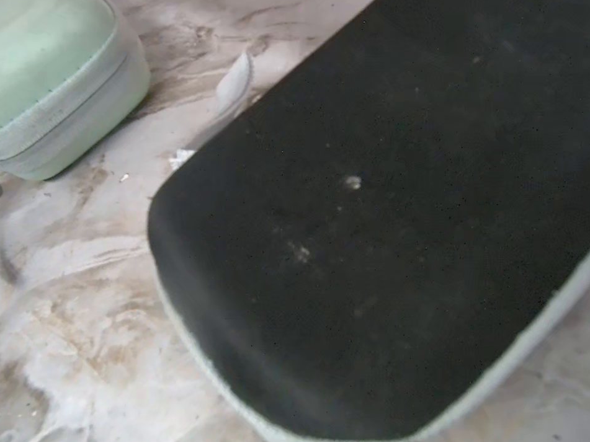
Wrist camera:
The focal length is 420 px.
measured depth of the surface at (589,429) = 9 centimeters.
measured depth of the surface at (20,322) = 15 centimeters.
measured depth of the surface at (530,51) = 10 centimeters.
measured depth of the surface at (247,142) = 11 centimeters.
